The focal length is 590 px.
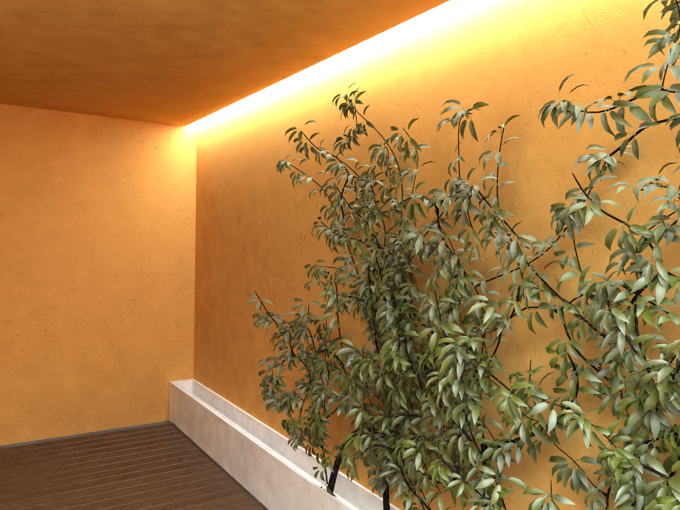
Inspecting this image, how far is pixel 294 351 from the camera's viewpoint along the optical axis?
427cm

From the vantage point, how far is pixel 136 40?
3382 millimetres

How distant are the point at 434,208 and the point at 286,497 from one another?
7.10 ft

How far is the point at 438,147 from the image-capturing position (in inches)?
117

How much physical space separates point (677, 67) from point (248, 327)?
3907 millimetres

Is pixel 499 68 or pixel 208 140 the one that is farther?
pixel 208 140

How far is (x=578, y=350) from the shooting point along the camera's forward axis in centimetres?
218

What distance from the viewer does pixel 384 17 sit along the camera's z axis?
9.73 feet

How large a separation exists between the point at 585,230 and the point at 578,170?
237mm

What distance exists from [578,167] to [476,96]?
2.21ft

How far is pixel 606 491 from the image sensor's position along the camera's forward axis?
220 cm

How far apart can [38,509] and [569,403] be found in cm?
365

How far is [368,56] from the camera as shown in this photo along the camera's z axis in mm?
3498

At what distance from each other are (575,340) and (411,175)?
100cm

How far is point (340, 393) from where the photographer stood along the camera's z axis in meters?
2.84

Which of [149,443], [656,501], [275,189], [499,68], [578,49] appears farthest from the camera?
[149,443]

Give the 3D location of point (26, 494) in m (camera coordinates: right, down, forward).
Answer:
(-2.24, 1.71, 4.21)

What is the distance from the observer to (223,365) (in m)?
5.43

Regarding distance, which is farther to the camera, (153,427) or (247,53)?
(153,427)

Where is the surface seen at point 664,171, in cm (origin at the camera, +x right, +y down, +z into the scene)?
(111, -29, 202)

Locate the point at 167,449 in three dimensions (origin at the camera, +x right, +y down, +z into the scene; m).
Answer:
(-1.51, 1.70, 5.17)

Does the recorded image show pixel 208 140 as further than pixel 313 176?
Yes

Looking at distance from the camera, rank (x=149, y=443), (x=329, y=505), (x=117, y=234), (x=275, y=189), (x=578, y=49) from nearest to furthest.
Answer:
(x=578, y=49)
(x=329, y=505)
(x=275, y=189)
(x=149, y=443)
(x=117, y=234)
